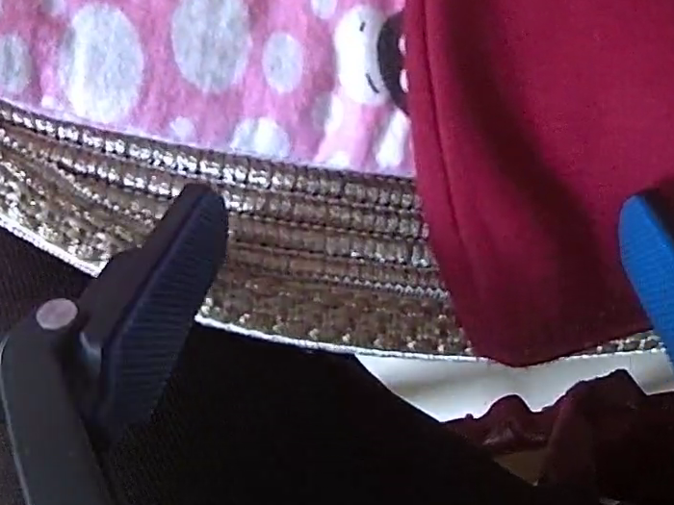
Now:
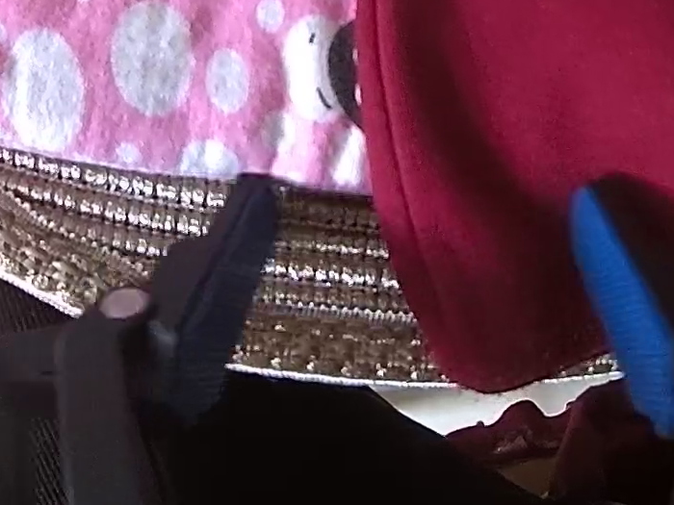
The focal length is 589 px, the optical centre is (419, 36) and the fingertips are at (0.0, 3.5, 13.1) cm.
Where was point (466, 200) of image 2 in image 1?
[501, 184]
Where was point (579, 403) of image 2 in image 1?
[568, 397]
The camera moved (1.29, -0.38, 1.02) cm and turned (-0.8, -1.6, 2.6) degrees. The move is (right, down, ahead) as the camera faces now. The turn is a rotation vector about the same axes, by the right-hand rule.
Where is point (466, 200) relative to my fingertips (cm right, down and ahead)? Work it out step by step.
In image 1: (501, 184)
Lens distortion: small
With the camera's turn undone = (501, 184) rotated by (0.8, 1.6, -2.6) degrees = (524, 172)
Disparity in x = 524 − 466 = 58 px
Pixels from centre = 524 − 419 = 105 px
Depth = (focal length × move right − pixels from centre × move ahead) ÷ disparity = (589 × 1.29 − 105 × 1.02) ÷ 58 = (759.81 − 107.1) ÷ 58 = 652.71 ÷ 58 = 11.3 cm
Right of the camera = (x − centre x) × depth ÷ focal length = (466 − 419) × 11.3 ÷ 589 = 0.9 cm
Down from the camera = (y − centre y) × depth ÷ focal length = (200 − 36) × 11.3 ÷ 589 = 3.1 cm
From the fingertips = (right, down, depth) − fingertips = (0.9, 3.1, 11.3) − (0.0, 3.5, 13.1) = (0.9, -0.4, -1.8) cm
Is that point where the fingertips would close? yes
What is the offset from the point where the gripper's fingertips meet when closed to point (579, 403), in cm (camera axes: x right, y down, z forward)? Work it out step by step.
In image 1: (568, 397)
Lens distortion: too large to triangulate
Depth by eye ≈ 23.3 cm
Right of the camera ≈ 7.6 cm
Down from the camera ≈ 17.4 cm
From the fingertips = (right, down, depth) − fingertips = (7.6, 17.4, 23.3) − (0.0, 3.5, 13.1) = (7.6, 13.9, 10.2) cm
Is that point where the fingertips would close? no
